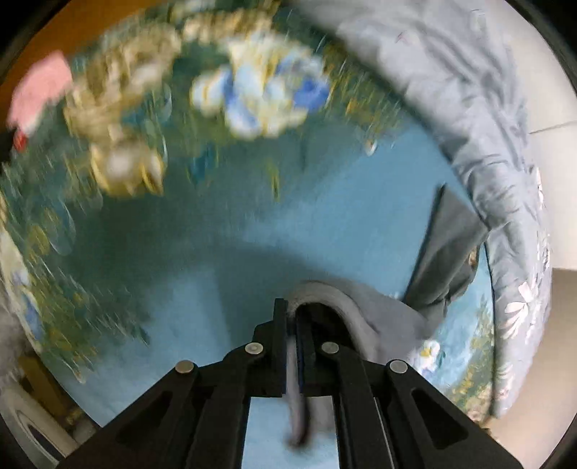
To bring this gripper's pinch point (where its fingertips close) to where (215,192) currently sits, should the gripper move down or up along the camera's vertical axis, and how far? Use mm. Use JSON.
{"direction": "up", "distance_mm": 93}

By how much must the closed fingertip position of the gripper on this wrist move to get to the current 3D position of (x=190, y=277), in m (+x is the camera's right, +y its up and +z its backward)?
(-0.107, 0.000, -0.094)

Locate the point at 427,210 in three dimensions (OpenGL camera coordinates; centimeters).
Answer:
(21.7, 5.5, -29.4)

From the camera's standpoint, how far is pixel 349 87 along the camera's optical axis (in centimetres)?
25.8

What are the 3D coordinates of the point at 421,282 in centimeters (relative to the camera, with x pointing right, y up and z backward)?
(20.3, -5.6, -29.2)

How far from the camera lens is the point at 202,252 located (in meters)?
0.227

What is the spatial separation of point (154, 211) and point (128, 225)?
37mm

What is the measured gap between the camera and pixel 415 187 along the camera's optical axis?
0.288m

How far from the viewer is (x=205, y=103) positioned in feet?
0.715

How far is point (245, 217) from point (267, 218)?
0.024 meters

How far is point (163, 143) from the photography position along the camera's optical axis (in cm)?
21.0

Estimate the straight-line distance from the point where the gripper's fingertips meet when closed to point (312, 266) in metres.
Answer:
0.128

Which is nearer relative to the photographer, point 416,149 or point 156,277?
point 156,277

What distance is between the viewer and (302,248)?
9.90 inches

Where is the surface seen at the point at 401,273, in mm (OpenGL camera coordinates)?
(162, -39, -285)

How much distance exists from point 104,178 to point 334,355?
29.8 centimetres

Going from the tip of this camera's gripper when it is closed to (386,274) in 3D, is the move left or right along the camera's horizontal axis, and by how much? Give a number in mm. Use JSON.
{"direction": "right", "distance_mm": 134}

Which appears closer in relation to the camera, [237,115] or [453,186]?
[237,115]

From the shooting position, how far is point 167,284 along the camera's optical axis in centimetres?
21.8

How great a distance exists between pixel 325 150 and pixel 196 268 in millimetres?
206

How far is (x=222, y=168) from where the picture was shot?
0.229m

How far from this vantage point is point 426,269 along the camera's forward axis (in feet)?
0.961

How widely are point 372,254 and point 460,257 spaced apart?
0.554 ft

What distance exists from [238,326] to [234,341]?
22 mm
